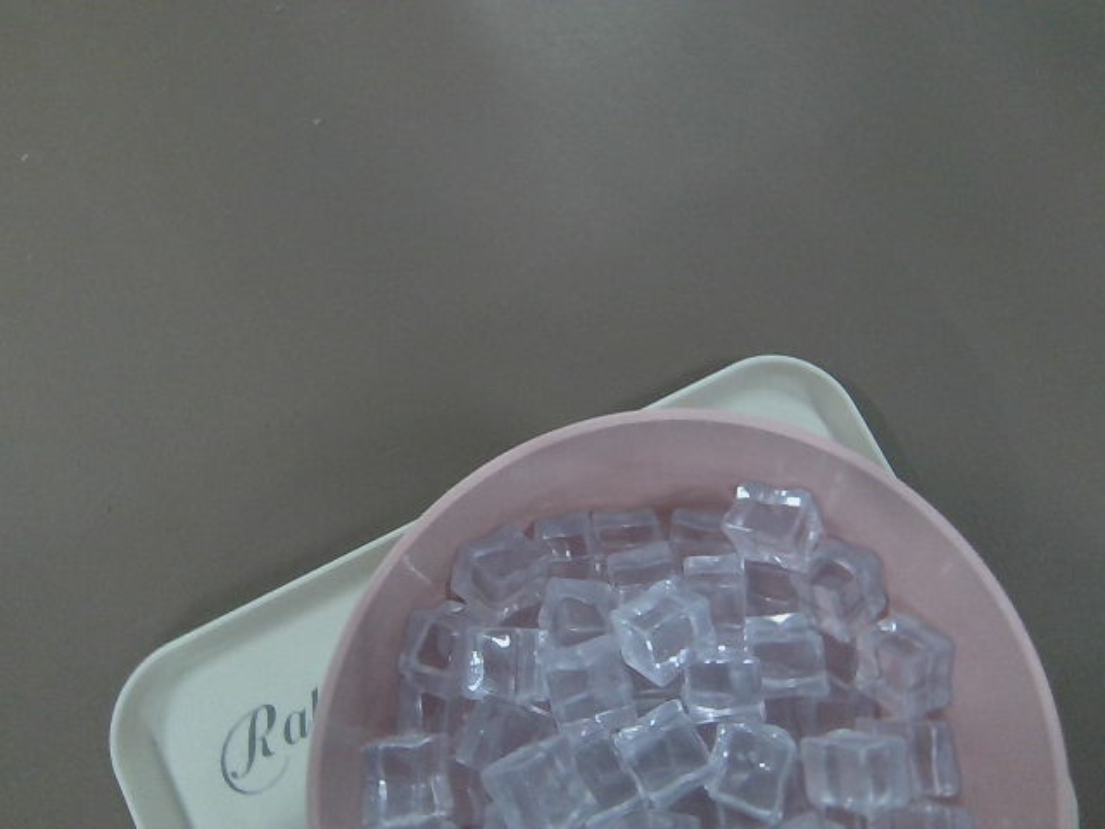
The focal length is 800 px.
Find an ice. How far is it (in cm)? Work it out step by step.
Location: (662, 622)
Edge pixels: (624, 656), (708, 605)
Apparent span = √((708 - 624)² + (656 - 605)²) = 98 px
True span ≈ 3.1 cm
Depth = focal length × true span / apparent span = 800 × 3.1 / 98 = 25.3 cm
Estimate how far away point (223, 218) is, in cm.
33.7
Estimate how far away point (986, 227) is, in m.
0.343
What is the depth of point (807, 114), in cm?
34.9
